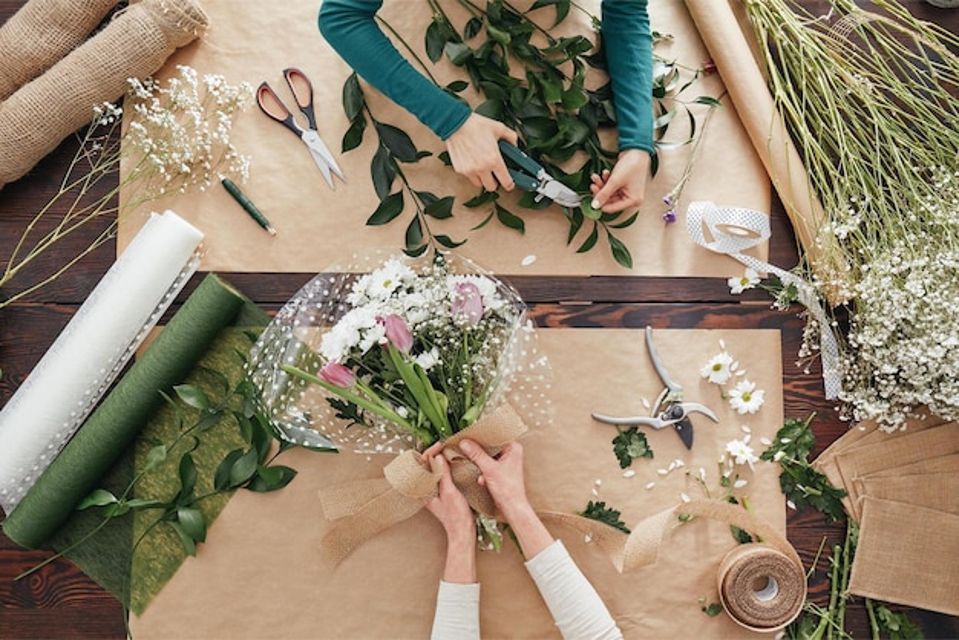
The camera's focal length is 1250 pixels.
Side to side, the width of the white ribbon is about 0.02 metres.
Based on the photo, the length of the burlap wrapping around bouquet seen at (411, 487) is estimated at 0.35 metres.
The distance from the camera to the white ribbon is 1.93 metres.
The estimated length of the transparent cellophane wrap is 0.42 metres.
